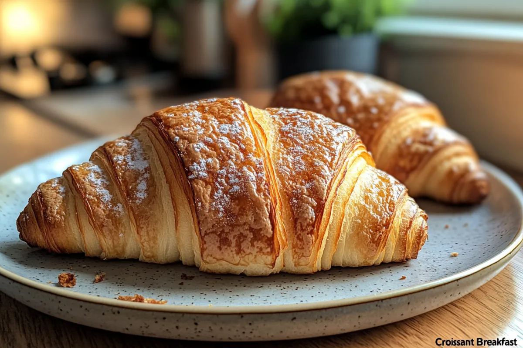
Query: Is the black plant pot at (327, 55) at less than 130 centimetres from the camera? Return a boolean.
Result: True
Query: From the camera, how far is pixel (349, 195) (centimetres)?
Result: 48 centimetres
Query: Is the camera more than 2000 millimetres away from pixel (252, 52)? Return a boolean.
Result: False
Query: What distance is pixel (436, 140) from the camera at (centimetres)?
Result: 61 centimetres
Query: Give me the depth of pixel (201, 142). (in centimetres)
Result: 47 centimetres
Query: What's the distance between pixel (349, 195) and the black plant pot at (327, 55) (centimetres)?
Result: 35 centimetres
